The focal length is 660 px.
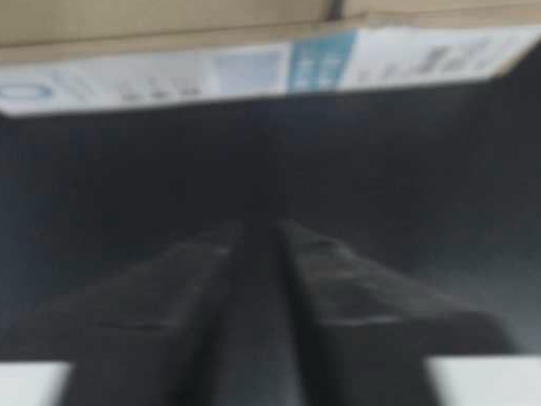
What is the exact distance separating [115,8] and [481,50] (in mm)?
123

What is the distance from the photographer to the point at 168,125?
26.3 cm

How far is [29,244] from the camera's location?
25.4cm

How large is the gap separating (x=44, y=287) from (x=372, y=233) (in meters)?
0.127

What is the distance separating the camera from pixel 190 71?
0.734 ft

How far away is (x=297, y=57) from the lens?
22.1cm

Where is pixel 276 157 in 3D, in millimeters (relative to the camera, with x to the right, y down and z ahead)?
(2, -18, 260)

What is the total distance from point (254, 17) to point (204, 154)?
0.074 meters

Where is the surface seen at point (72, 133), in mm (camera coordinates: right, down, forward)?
(-78, -28, 263)

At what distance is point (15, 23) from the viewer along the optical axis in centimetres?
20.0

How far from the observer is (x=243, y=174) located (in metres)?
0.259

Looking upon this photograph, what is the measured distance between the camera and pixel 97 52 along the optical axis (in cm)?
20.1

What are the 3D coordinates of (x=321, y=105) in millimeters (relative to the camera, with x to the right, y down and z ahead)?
(20, -39, 264)

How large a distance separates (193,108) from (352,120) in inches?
2.50

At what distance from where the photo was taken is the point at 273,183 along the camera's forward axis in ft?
0.847

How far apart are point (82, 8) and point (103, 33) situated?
0.010m

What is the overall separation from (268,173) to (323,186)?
0.022 meters

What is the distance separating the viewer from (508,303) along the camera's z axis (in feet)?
0.825
